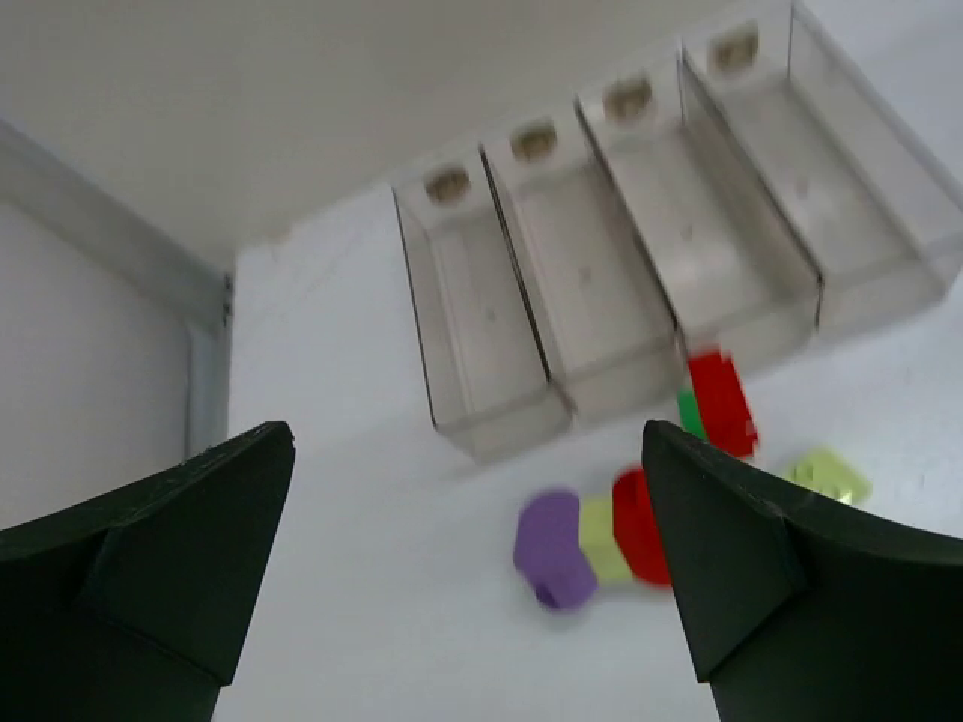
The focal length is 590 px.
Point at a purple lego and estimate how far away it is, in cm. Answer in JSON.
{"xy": [549, 560], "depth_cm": 30.9}
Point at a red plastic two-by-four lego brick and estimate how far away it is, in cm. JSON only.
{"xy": [637, 533], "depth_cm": 29.5}
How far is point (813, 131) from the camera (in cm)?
42.7
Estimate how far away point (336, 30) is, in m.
0.46
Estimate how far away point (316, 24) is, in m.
0.45
